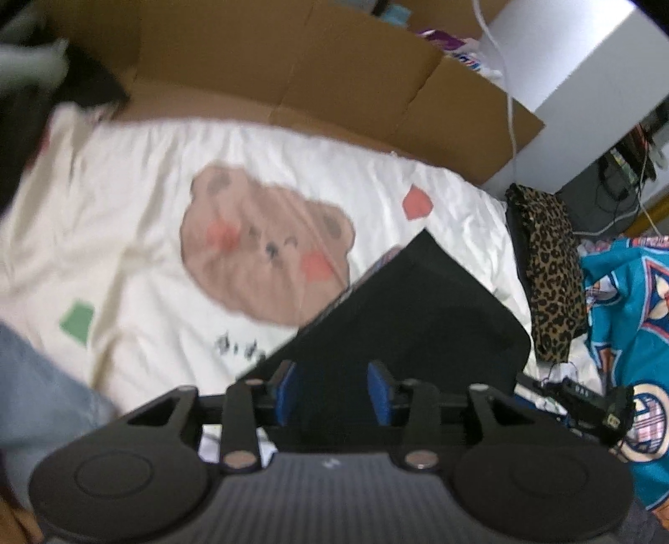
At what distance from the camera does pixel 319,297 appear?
32.9 cm
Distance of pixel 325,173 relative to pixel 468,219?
25.4 cm
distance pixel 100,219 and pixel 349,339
29.6 cm
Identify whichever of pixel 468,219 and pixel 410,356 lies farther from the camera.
Pixel 468,219
